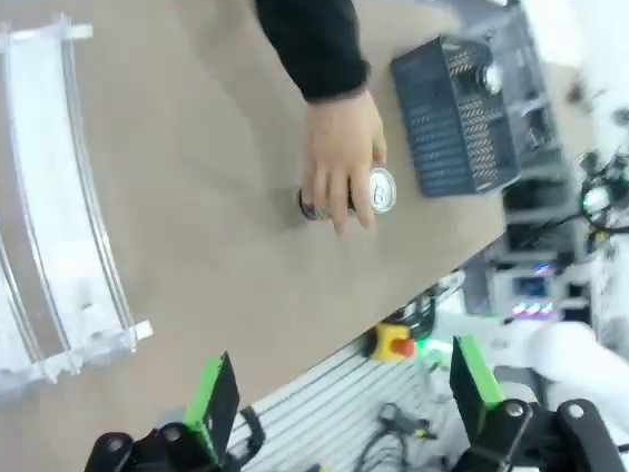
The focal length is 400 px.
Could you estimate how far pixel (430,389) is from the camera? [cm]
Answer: 95.4 centimeters
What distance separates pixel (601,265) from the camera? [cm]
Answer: 213.2 centimeters
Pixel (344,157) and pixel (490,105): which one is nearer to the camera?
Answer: pixel (344,157)
